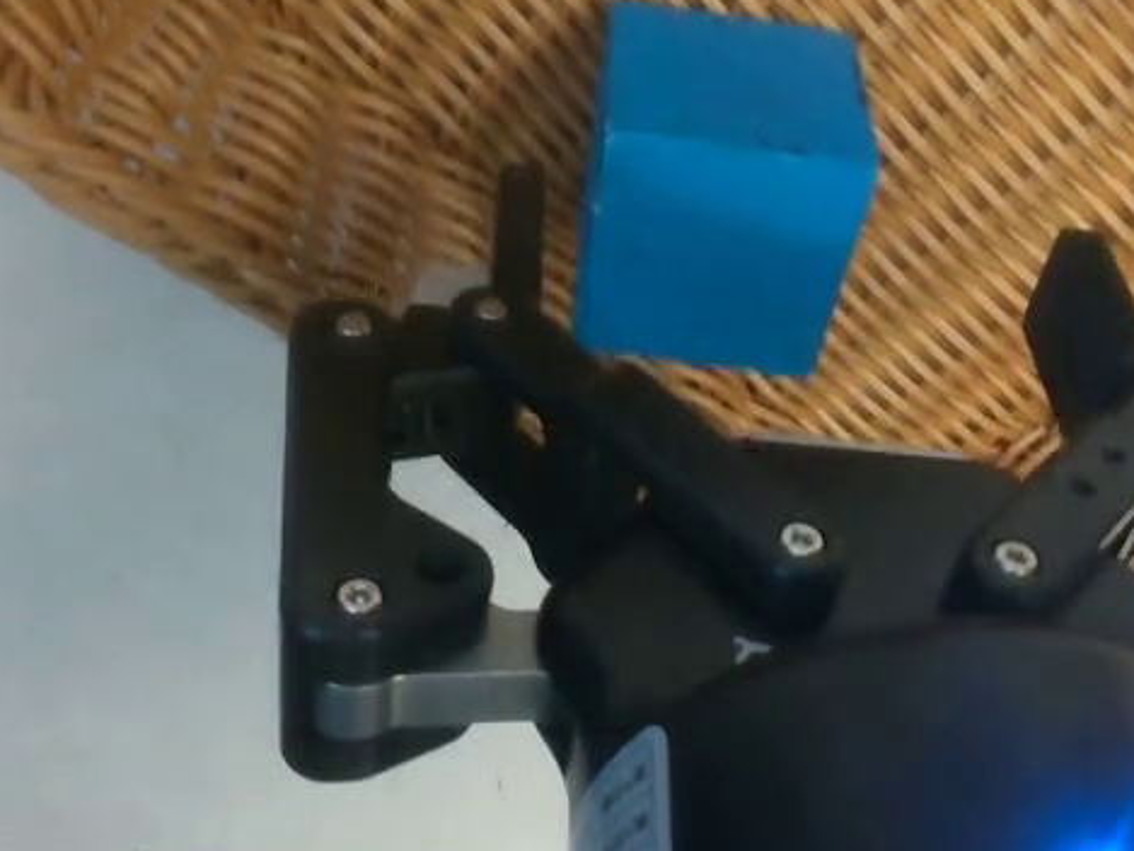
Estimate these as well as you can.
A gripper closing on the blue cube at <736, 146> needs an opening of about 4.4 centimeters.
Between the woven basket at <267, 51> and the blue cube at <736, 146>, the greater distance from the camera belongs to the woven basket.
